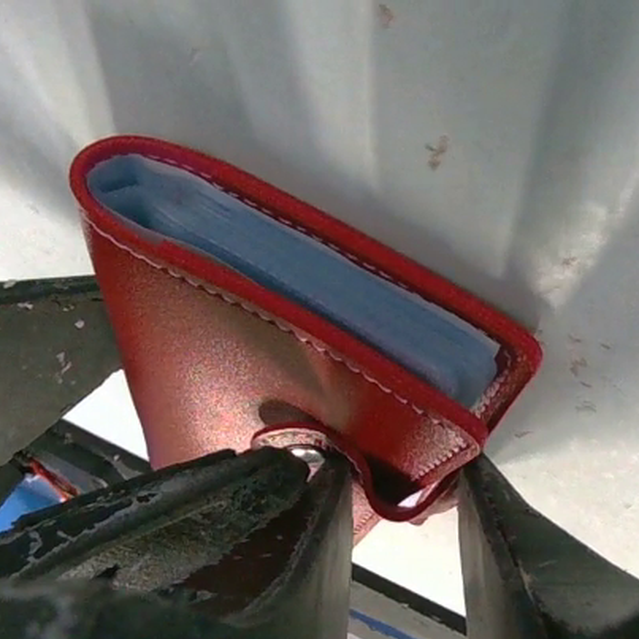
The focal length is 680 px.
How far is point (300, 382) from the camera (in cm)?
10.7
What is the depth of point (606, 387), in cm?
9.2
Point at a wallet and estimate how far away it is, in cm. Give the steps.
Location: (298, 340)
Endpoints: (94, 264), (470, 459)
Span in pixels = sqrt((470 - 94)^2 + (459 - 264)^2) = 424 px
Physical span: about 6.6 cm
Depth = focal length * physical span / span in pixels = 680 * 6.6 / 424 = 10.6 cm
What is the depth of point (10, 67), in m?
0.094
